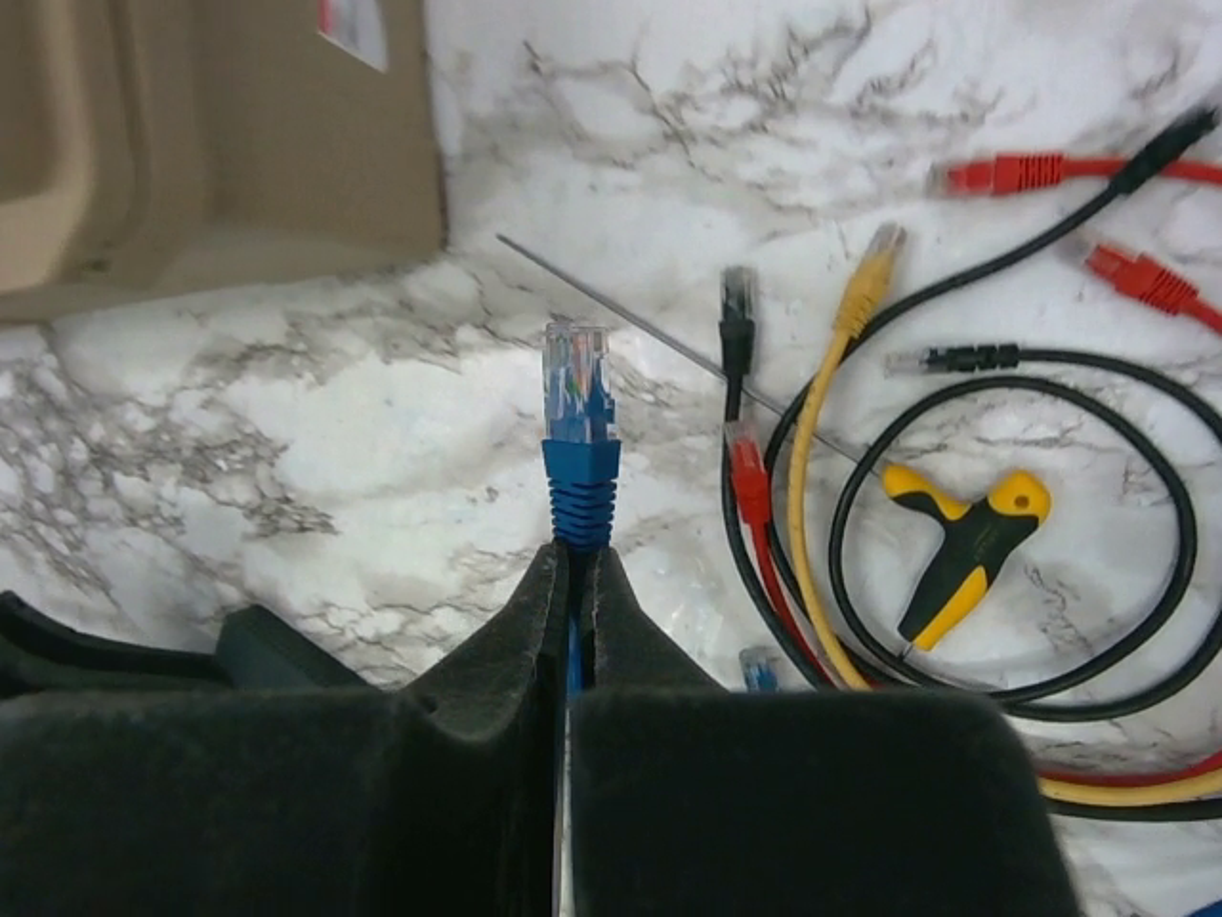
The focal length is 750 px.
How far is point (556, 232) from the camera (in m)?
0.339
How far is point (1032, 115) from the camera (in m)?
0.263
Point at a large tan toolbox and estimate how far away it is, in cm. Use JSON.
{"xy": [197, 144], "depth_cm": 21.2}
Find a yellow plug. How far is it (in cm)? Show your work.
Location: (867, 287)
Edges: (844, 331), (901, 227)
Size in the image = sqrt((901 - 844)**2 + (331 - 227)**2) = 119 px
True size ~ 4.6 cm
Depth = focal length * true size / size in the image = 750 * 4.6 / 119 = 29.0 cm
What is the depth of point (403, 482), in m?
0.389
